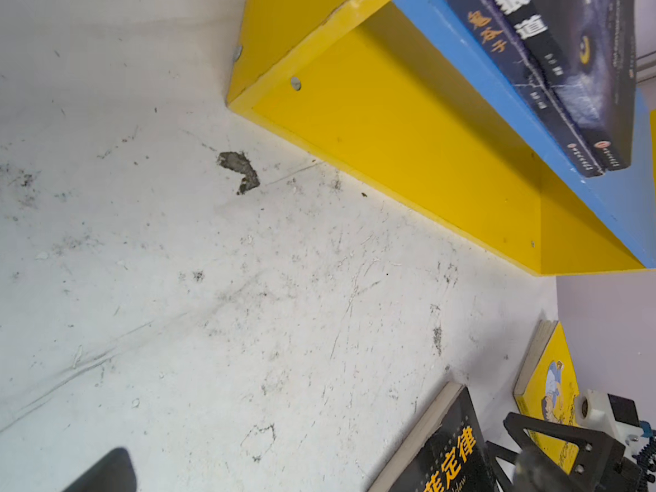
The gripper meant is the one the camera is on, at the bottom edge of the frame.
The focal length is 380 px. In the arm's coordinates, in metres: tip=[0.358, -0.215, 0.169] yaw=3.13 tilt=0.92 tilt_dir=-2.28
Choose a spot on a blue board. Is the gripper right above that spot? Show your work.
Blue board: pixel (620, 205)
Where the gripper would land: (145, 400)
Offset right in the image ≈ 0.367 m
Offset up in the image ≈ 0.142 m
Image right, in the arm's axes = (cos(yaw), sin(yaw)) = (cos(3.13), sin(3.13)) = (-1.000, 0.012)
Image up, in the arm's axes = (-sin(yaw), cos(yaw)) = (-0.012, -1.000)
Move = offset right * image right + offset up * image up = 0.367 * (-1.000, 0.012) + 0.142 * (-0.012, -1.000) = (-0.369, -0.138) m
Target = tip + move = (0.358, -0.215) + (-0.369, -0.138) = (-0.011, -0.353) m
Distance to move = sqrt((-0.369)^2 + (-0.138)^2) = 0.394 m
Lined up (within 0.02 m)? 0.394 >= 0.02, so no
